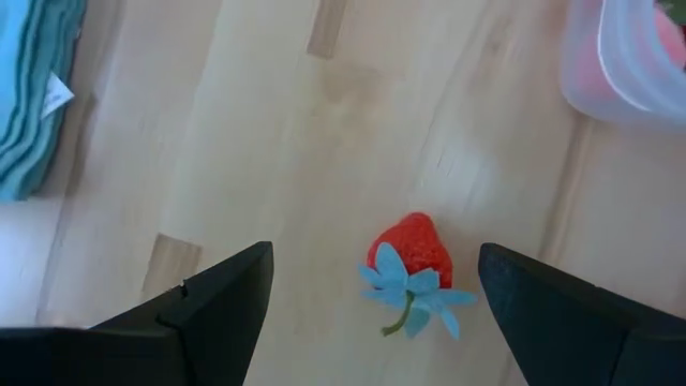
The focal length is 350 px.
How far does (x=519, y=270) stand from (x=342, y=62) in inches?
4.88

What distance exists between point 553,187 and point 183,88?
7.20 inches

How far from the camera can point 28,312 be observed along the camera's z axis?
0.568 feet

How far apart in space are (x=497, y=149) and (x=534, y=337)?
0.098 m

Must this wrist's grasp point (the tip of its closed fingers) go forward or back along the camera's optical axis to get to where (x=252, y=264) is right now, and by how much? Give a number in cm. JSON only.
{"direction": "back", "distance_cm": 2.2}

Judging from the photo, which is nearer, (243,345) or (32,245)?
(243,345)

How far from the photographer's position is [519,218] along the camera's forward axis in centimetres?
15.5

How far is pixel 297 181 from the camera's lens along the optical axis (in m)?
0.165

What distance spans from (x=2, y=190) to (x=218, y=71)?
4.29 inches

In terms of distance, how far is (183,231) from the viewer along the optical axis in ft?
0.559

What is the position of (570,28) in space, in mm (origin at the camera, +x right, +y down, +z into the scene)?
(97, -73, 149)

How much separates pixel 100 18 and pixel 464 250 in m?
0.214

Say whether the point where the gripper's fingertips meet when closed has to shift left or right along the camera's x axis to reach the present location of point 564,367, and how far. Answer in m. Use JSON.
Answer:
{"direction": "right", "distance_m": 0.035}

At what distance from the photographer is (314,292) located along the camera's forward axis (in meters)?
0.162

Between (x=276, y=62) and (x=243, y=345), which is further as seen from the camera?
(x=276, y=62)

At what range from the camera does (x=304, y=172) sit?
0.165 m

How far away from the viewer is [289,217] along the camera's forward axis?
0.165 m

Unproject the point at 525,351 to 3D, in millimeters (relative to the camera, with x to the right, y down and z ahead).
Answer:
(44, 37, 84)

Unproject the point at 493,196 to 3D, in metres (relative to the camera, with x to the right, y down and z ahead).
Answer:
(0.067, 0.000, 0.157)

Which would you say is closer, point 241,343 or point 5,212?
point 241,343

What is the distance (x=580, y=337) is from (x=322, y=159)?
0.122m

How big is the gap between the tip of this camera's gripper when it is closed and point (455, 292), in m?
0.051

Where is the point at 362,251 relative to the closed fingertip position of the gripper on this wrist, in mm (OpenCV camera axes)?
(-2, 6, 51)

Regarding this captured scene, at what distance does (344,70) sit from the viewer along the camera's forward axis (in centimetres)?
16.6

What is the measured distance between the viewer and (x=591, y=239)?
151mm
